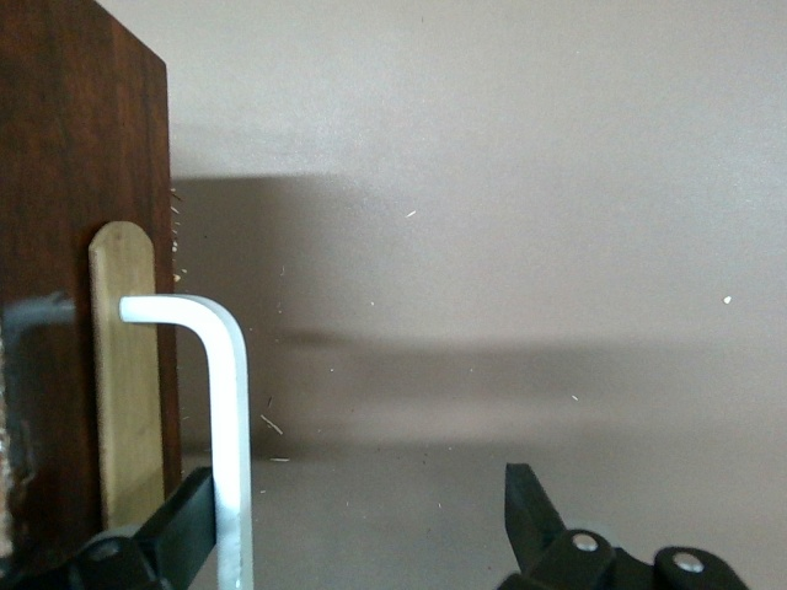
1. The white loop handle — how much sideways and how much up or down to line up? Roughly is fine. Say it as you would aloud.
Left four centimetres, up six centimetres
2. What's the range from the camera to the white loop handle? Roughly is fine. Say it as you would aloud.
Thirteen centimetres
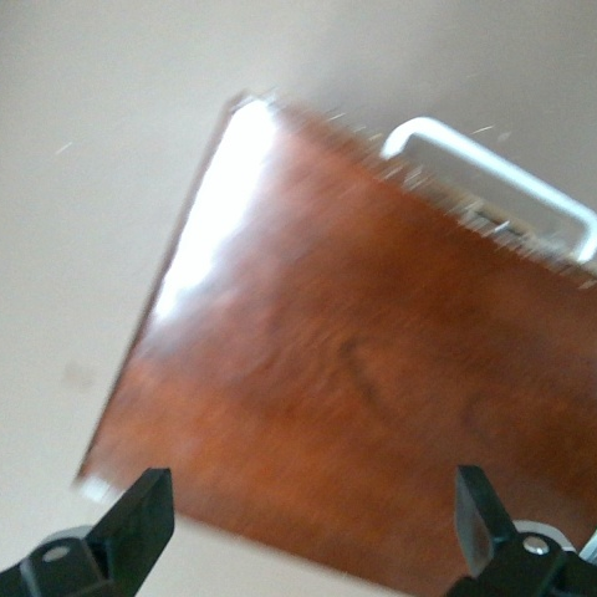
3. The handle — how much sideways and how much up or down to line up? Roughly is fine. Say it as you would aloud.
Right nine centimetres, up twenty centimetres
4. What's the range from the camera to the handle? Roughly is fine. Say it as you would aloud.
Forty-six centimetres
